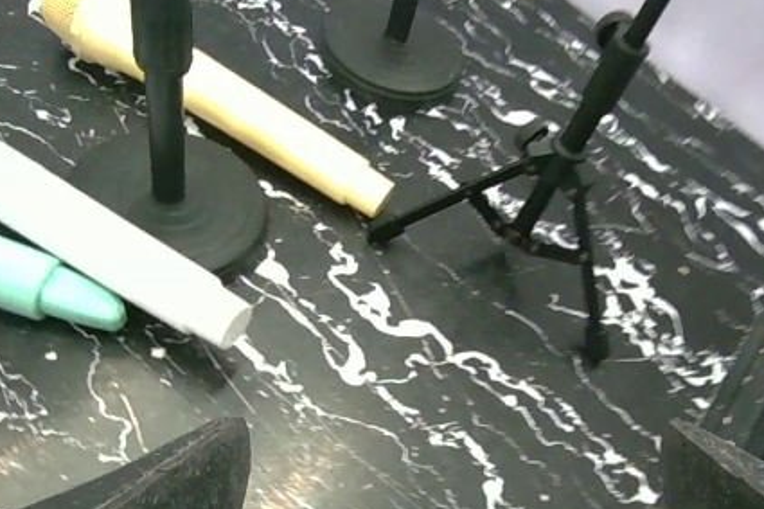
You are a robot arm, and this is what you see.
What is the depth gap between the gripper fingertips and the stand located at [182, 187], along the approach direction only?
22.9 cm from the fingertips.
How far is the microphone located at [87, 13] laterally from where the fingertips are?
Roughly 21.8 cm to the left.
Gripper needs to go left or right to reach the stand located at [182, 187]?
I'd say left.
